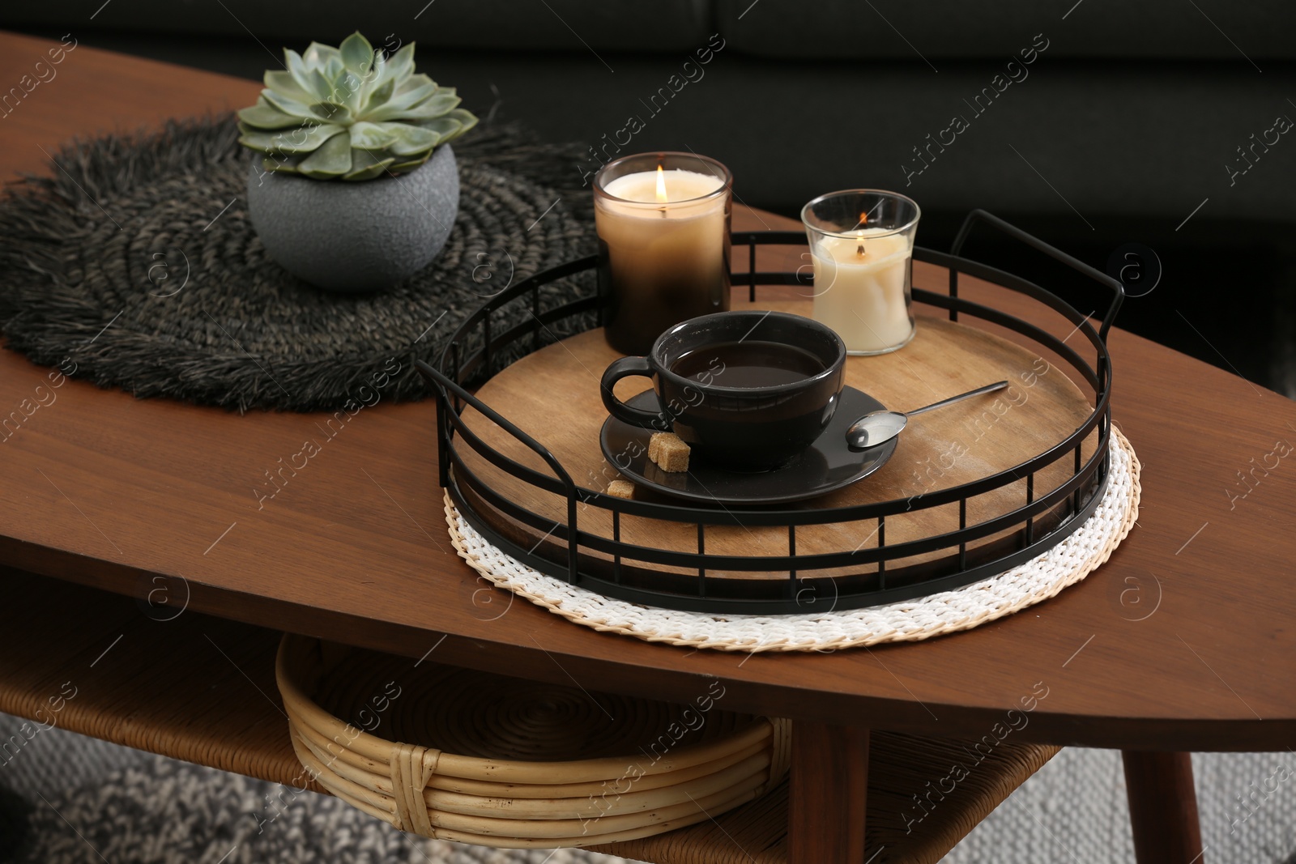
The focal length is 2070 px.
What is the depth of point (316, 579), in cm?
112.7
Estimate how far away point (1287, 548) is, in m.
1.11
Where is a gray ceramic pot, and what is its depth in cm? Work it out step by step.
Pixel: (354, 223)
Edges: (256, 228), (458, 213)
Size in the image = √((458 − 256)² + (228 − 213)²) = 203 px
Physical size ≈ 13.4 cm
Depth = focal length × physical size ÷ size in the image = 2070 × 13.4 ÷ 203 = 136.6 cm
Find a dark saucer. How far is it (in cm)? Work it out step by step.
Pixel: (752, 486)
Edges: (604, 457), (889, 457)
Size in the image = 889 − 604 = 285 px
Physical size ≈ 15.3 cm
Depth = focal length × physical size ÷ size in the image = 2070 × 15.3 ÷ 285 = 111.1 cm
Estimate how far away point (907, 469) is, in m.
1.12
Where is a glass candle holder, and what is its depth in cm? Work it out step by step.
Pixel: (661, 244)
Edges: (643, 352), (674, 153)
Size in the image = √((674 − 643)² + (352 − 153)²) = 201 px
Physical size ≈ 12.4 cm
Depth = focal length × physical size ÷ size in the image = 2070 × 12.4 ÷ 201 = 127.7 cm
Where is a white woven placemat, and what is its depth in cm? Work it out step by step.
Pixel: (846, 621)
Edges: (488, 579), (1110, 553)
Size in the image = √((1110 − 488)² + (579 − 553)²) = 623 px
Physical size ≈ 31.9 cm
Depth = focal length × physical size ÷ size in the image = 2070 × 31.9 ÷ 623 = 106.0 cm
